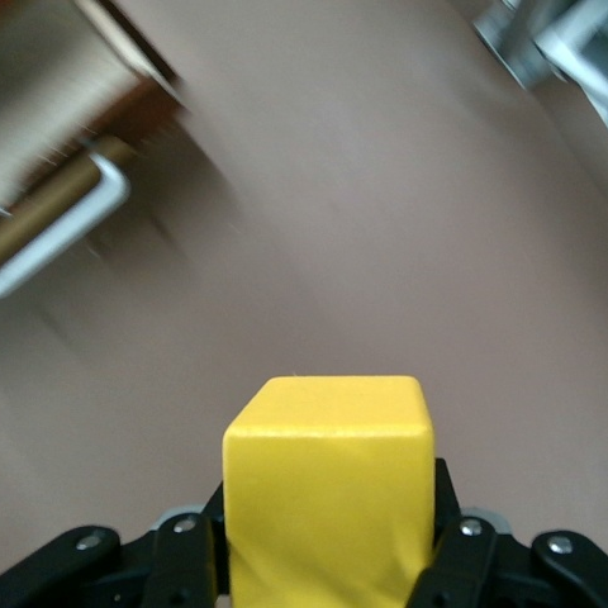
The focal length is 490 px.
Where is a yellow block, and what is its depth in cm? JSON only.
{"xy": [329, 480], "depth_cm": 11.5}
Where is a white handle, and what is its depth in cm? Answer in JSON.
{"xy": [110, 193], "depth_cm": 42.6}
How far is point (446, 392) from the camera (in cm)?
56.2
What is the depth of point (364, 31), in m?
0.57
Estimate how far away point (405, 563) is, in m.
0.12
